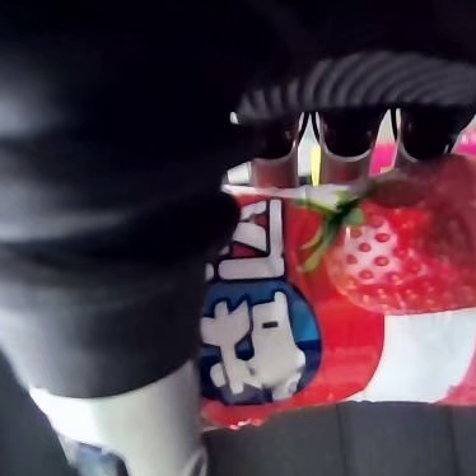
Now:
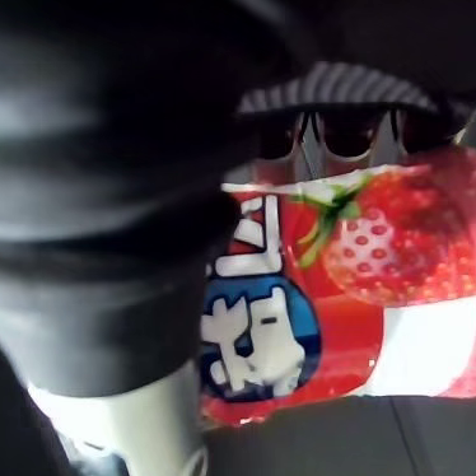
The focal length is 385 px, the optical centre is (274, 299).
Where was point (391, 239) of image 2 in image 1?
moved
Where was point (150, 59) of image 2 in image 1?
on the gripper
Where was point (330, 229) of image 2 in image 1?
moved
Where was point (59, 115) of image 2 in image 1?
on the gripper
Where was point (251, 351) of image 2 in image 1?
moved
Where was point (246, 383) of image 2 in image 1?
moved
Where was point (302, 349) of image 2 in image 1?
moved
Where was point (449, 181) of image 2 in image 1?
moved
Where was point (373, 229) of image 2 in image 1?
moved
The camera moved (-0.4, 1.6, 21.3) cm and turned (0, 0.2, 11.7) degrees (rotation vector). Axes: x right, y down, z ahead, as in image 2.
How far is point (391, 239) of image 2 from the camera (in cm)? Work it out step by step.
In image 1: it moved, so can't triangulate
Estimated depth ≈ 8.9 cm
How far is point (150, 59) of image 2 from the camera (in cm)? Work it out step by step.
In image 1: it moves with the camera, so can't triangulate
Estimated depth ≈ 4.1 cm
